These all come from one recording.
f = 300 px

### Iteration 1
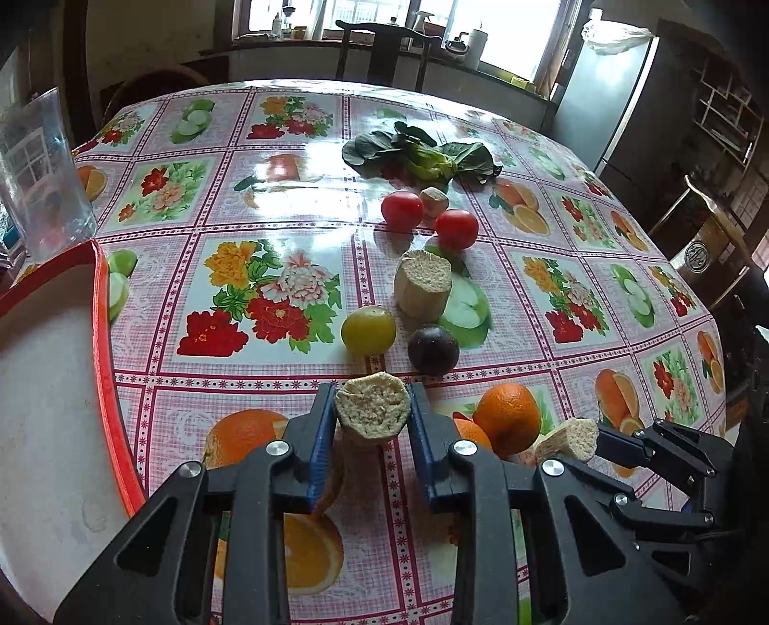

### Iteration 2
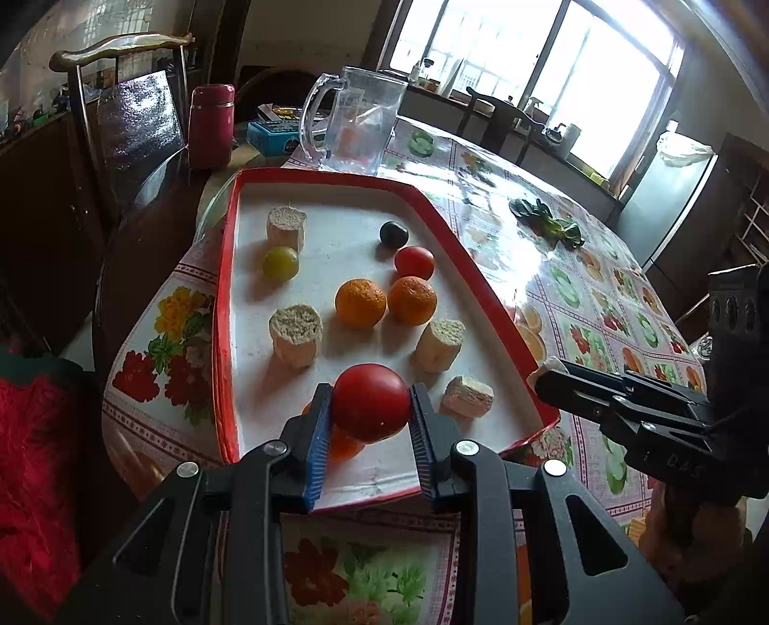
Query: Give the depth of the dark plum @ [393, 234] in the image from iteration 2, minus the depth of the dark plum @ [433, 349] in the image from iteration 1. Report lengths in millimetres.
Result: 121 mm
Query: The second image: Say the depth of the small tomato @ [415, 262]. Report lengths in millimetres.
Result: 239 mm
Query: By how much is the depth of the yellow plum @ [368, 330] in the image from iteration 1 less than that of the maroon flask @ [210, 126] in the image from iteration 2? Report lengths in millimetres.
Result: 164 mm
